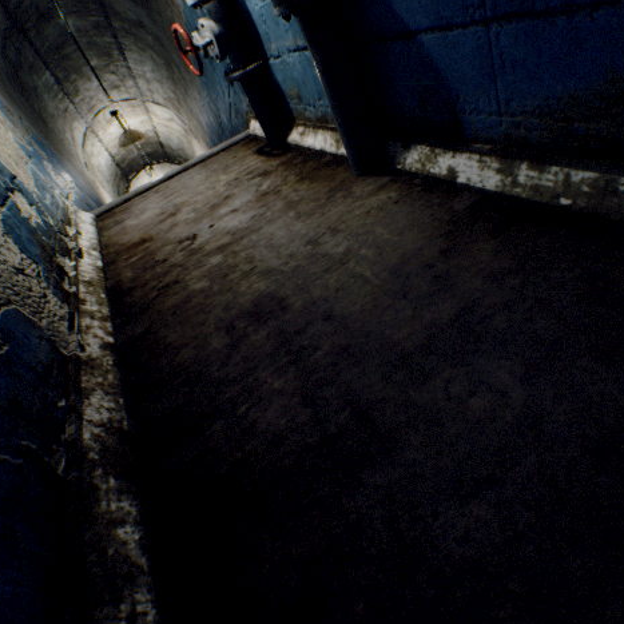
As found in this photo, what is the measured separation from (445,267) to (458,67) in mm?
763

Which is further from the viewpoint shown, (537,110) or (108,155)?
(108,155)

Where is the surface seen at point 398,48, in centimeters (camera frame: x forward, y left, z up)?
(167, -36, 111)

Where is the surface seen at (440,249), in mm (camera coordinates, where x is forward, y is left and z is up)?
(1498, -465, 229)

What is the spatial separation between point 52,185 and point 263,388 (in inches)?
117

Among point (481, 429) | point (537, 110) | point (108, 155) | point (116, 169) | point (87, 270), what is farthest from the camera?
point (116, 169)

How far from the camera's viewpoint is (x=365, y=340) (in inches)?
51.7

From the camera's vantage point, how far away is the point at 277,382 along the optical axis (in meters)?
1.33

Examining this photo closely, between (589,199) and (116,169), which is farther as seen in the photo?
(116,169)

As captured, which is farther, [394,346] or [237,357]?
[237,357]

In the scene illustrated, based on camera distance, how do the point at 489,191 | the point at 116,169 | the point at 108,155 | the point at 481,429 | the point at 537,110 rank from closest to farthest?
1. the point at 481,429
2. the point at 537,110
3. the point at 489,191
4. the point at 108,155
5. the point at 116,169

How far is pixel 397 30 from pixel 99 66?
5.35 m

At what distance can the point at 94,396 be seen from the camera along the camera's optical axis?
1469 millimetres

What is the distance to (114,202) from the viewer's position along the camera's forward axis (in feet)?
12.5

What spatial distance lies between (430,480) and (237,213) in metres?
2.00

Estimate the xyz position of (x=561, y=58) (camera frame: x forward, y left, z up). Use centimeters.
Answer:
(112, -73, 74)

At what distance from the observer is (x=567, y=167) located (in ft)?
4.32

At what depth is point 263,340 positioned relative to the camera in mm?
1517

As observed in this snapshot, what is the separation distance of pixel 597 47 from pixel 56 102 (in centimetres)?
622

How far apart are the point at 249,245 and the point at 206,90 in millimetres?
3422

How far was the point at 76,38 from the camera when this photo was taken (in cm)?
490

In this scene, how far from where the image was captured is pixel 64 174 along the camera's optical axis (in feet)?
14.1

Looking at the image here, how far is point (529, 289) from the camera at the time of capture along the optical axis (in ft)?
3.91
